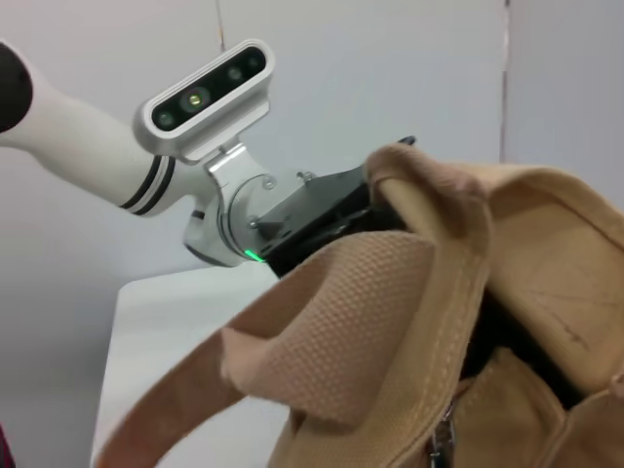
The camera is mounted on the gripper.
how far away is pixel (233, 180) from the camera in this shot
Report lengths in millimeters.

Close to 304 millimeters.

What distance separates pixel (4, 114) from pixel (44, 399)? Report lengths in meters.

They're about 0.629 meters apart.

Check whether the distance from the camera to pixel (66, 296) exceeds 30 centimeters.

Yep

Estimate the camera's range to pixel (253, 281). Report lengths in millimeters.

Its depth is about 778 millimeters.

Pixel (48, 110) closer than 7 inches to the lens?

Nope

